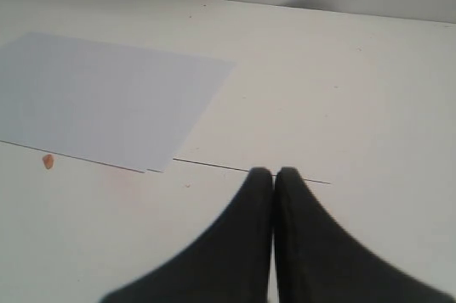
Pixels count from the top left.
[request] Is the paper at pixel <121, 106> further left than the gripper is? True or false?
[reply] True
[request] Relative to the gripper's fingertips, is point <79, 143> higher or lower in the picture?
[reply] Higher
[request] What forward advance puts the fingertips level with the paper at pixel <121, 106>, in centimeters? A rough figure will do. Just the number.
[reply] 33
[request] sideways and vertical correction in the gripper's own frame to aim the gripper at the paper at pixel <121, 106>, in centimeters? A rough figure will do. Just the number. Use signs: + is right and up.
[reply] -16, -9
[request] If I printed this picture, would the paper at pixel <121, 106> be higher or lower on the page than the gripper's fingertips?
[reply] Higher
